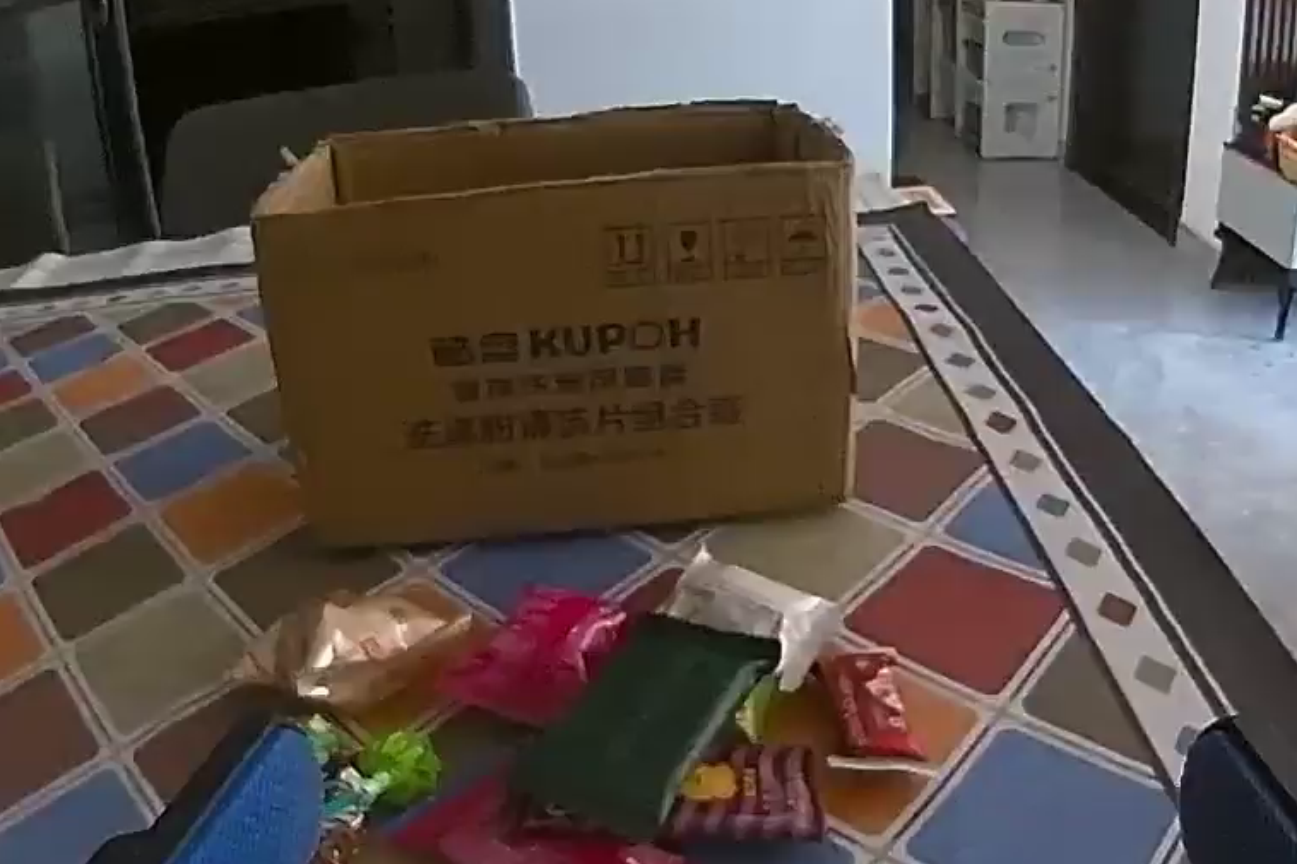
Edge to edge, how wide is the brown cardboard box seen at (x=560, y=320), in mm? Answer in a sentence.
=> It's about 226 mm across.
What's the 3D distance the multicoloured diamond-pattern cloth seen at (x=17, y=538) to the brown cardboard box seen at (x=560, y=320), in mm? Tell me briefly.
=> Around 319 mm.
